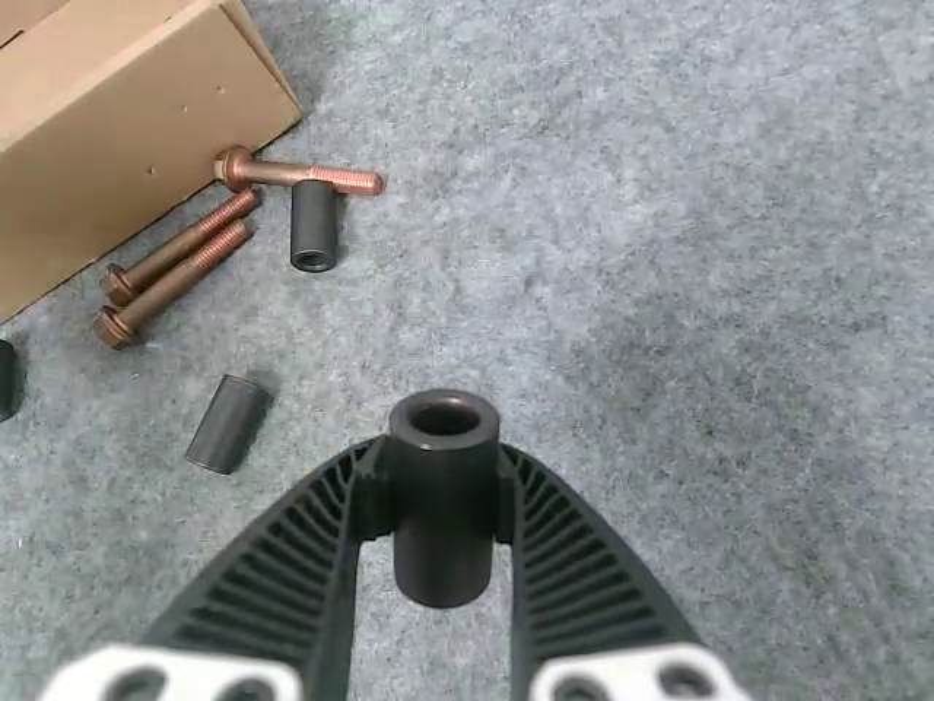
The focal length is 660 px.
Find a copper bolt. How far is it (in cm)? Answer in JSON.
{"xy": [121, 285], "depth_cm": 27.6}
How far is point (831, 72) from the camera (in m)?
0.236
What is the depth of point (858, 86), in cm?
23.1
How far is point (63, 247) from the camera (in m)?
0.284
